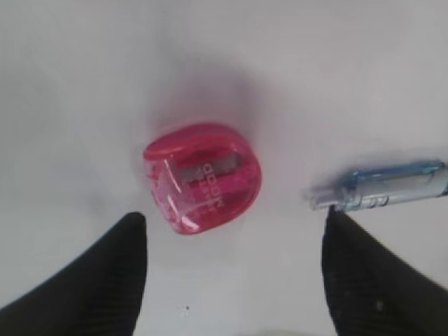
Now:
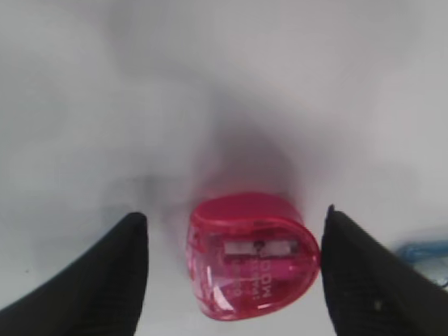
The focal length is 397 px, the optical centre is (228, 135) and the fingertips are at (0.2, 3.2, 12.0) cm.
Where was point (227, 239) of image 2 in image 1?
[181, 163]
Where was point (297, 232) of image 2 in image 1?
[241, 150]
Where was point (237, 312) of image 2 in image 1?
[200, 226]
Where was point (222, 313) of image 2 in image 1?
[188, 228]
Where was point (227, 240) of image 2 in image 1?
[181, 164]
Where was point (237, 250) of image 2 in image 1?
[189, 173]
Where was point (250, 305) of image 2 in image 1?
[209, 218]
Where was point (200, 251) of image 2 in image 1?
[160, 180]
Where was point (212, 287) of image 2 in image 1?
[175, 208]
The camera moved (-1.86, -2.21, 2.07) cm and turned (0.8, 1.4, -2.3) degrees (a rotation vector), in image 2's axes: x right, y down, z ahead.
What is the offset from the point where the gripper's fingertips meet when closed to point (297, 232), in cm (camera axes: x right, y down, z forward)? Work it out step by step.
Same point in image 1: (241, 150)
Lens distortion: small
With the camera's turn undone = (241, 150) rotated by (-0.8, -1.4, 2.3) degrees = (231, 156)
Disparity in y = 156 - 232 = -76 px
Pixels from centre = 156 - 135 = 21 px
Depth = (focal length * move down - pixels from centre * move ahead) / disparity = (397 * (-2.21) - 21 * 2.07) / (-76) = (-877.37 - 43.47) / (-76) = -920.84 / (-76) = 12.1 cm
Right of the camera = (x - centre x) * depth / focal length = (297 - 228) * 12.1 / 397 = 2.1 cm
Down from the camera = (y - centre y) * depth / focal length = (232 - 135) * 12.1 / 397 = 3.0 cm
From the fingertips = (right, down, depth) - fingertips = (2.1, 3.0, 12.1) - (0.2, 3.2, 12.0) = (1.9, -0.2, 0.1) cm
Would closing now pinch that exact spot? yes
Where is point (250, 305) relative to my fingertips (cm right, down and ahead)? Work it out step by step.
Same point in image 1: (209, 218)
Lens distortion: small
With the camera's turn undone = (209, 218) rotated by (-0.8, -1.4, 2.3) degrees = (196, 223)
Disparity in y = 223 - 305 = -82 px
Pixels from centre = 223 - 135 = 88 px
Depth = (focal length * move down - pixels from centre * move ahead) / disparity = (397 * (-2.21) - 88 * 2.07) / (-82) = (-877.37 - 182.16) / (-82) = -1059.53 / (-82) = 12.9 cm
Right of the camera = (x - centre x) * depth / focal length = (250 - 228) * 12.9 / 397 = 0.7 cm
Down from the camera = (y - centre y) * depth / focal length = (305 - 135) * 12.9 / 397 = 5.5 cm
From the fingertips = (right, down, depth) - fingertips = (0.7, 5.5, 12.9) - (0.2, 3.2, 12.0) = (0.5, 2.3, 0.9) cm
Would closing now pinch that exact spot? no
